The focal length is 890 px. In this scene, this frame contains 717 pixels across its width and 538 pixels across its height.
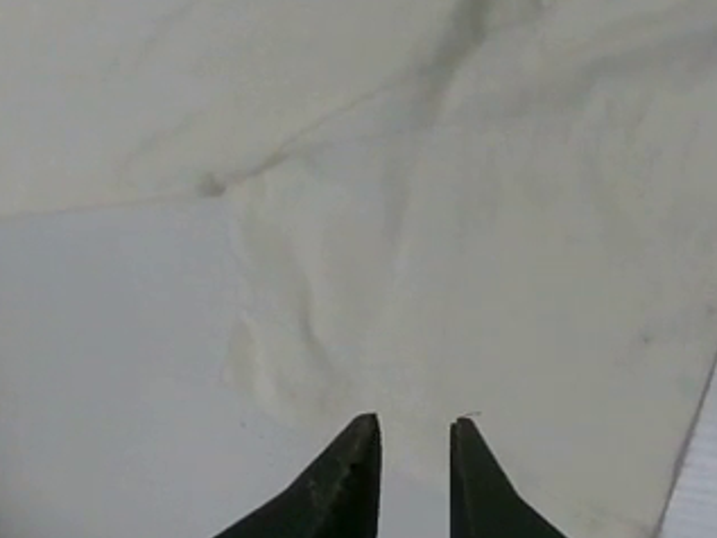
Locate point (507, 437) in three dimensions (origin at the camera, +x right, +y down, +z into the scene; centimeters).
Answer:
(5.0, 5.7, 29.3)

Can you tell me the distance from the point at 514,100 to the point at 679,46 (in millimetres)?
53

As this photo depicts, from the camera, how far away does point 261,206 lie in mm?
345

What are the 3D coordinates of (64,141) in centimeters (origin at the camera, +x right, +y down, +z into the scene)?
(-13.1, -5.7, 41.6)

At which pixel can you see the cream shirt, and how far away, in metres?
[385,57], 0.295 metres

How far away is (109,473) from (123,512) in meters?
0.02

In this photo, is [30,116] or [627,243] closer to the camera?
[627,243]

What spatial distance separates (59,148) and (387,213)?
0.19m

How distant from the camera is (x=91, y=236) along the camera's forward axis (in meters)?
0.42

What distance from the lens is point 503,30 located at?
0.27 m

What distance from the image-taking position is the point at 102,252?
1.361 ft

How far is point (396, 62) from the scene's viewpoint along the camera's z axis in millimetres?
292

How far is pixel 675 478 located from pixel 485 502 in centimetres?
17.8

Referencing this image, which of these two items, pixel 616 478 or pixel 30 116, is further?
pixel 30 116

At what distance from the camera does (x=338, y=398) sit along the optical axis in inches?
13.34

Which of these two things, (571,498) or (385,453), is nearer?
(571,498)

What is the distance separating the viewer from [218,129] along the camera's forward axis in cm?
35.1

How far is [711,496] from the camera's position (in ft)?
0.82
